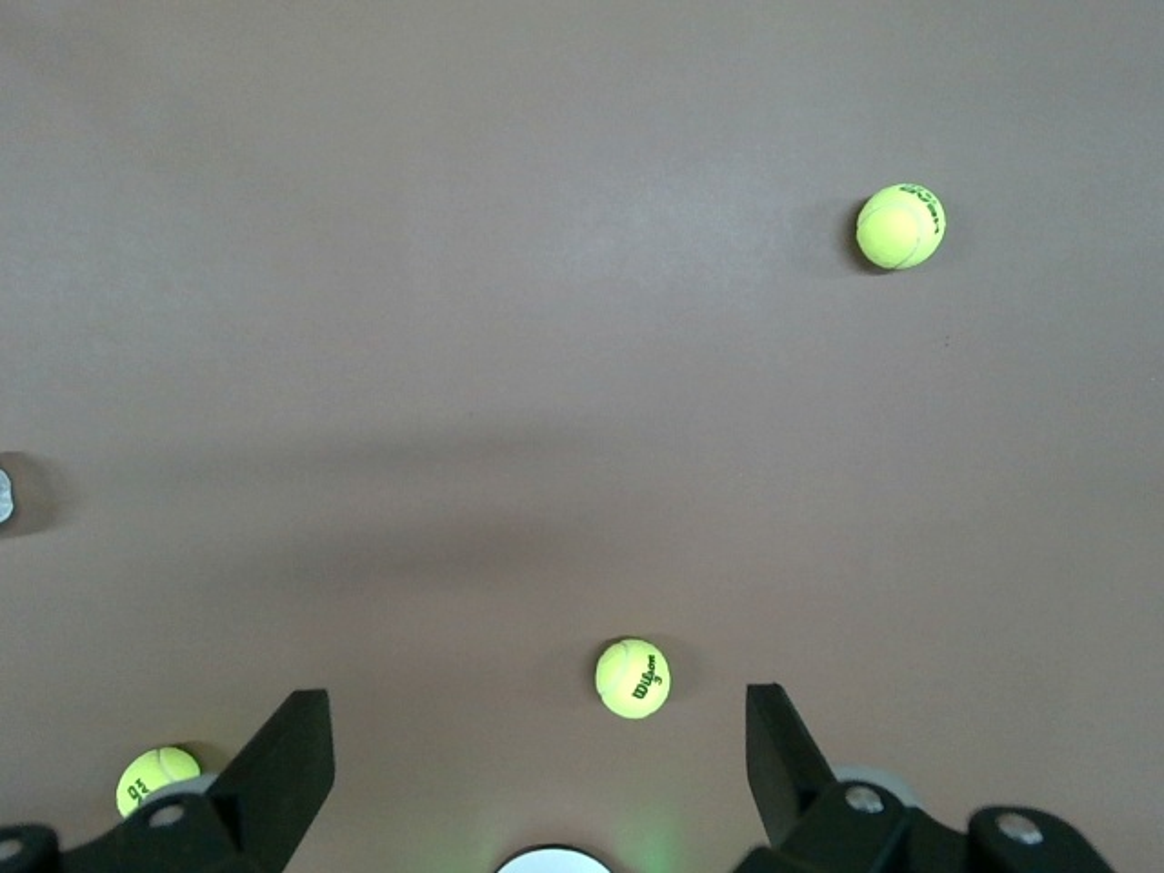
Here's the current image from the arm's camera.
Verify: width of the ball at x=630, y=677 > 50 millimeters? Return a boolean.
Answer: True
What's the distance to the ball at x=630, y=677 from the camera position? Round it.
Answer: Approx. 62 centimeters.
